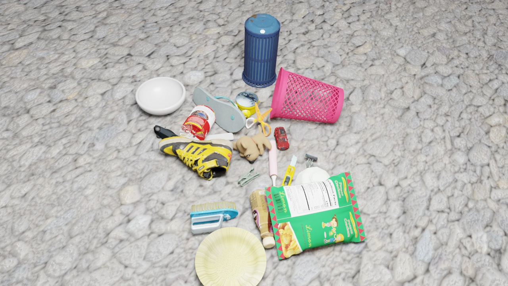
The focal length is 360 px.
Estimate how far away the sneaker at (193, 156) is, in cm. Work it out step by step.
Edge pixels: (158, 147), (232, 152)
Actual size parallel to the image plane ≈ 23.1 cm
Size in pixels = √((232 − 158)² + (152 − 147)²) = 74 px
Depth = focal length × actual size / size in pixels = 360 × 23.1 / 74 = 112.4 cm
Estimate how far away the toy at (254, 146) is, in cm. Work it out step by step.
Edge pixels: (240, 155), (267, 138)
Actual size parallel to the image plane ≈ 10.5 cm
Size in pixels = √((267 − 240)² + (155 − 138)²) = 32 px
Depth = focal length × actual size / size in pixels = 360 × 10.5 / 32 = 118.1 cm
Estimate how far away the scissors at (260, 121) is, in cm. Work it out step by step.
Edge pixels: (257, 102), (247, 128)
Actual size parallel to the image plane ≈ 9.7 cm
Size in pixels = √((257 − 247)² + (128 − 102)²) = 28 px
Depth = focal length × actual size / size in pixels = 360 × 9.7 / 28 = 124.7 cm
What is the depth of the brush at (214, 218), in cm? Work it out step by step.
Edge pixels: (190, 221), (238, 213)
Actual size parallel to the image plane ≈ 13.6 cm
Size in pixels = √((238 − 190)² + (221 − 213)²) = 49 px
Depth = focal length × actual size / size in pixels = 360 × 13.6 / 49 = 99.9 cm
